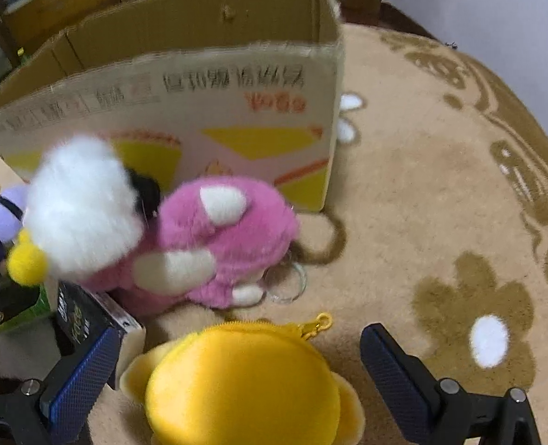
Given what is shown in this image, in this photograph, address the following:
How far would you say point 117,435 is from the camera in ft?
0.376

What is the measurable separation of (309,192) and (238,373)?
0.340ft

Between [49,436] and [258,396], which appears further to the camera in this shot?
[258,396]

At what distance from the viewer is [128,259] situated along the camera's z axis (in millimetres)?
116

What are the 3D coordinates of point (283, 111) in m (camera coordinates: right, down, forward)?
(0.005, -0.047, 0.114)

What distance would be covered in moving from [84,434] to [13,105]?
20.5 centimetres

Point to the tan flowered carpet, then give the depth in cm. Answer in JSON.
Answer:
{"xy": [450, 214], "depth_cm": 17.8}

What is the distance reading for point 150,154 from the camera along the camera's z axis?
0.142 metres

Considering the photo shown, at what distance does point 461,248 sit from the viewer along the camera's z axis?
0.540 ft

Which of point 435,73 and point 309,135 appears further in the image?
point 435,73

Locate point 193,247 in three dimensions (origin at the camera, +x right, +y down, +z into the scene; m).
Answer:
(-0.035, 0.011, 0.121)

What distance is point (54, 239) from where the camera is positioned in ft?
0.258

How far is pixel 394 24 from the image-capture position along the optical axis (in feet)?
4.709

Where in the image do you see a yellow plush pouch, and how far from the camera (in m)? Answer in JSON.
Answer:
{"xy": [246, 404], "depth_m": 0.095}

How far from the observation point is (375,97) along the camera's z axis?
0.784 feet

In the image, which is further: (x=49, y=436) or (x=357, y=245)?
(x=357, y=245)

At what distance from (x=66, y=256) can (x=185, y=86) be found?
0.080m

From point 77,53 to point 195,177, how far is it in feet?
0.693

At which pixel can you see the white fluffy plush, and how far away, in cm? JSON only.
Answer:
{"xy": [84, 209], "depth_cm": 8.4}

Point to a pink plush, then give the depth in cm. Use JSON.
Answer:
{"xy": [223, 237], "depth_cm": 12.2}

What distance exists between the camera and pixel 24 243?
0.072m
